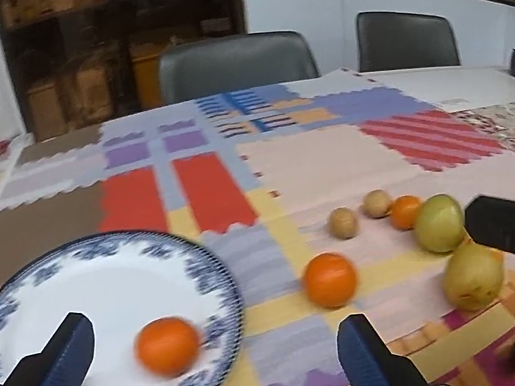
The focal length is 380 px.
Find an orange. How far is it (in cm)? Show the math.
Position in the image: (167, 344)
Edges: (146, 325), (189, 368)
Apparent size = sqrt((189 - 146)^2 + (368 - 325)^2) = 61 px
True size: about 3.7 cm
Depth = focal length * true size / apparent size = 380 * 3.7 / 61 = 23.0 cm
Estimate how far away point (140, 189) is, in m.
0.442
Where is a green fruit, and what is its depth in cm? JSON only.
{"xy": [438, 223], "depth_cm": 26.5}
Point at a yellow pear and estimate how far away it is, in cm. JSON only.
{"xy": [473, 276], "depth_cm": 21.2}
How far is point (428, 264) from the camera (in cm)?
27.8
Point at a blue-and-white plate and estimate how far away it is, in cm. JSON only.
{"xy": [73, 287], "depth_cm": 30.5}
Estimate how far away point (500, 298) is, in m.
0.232
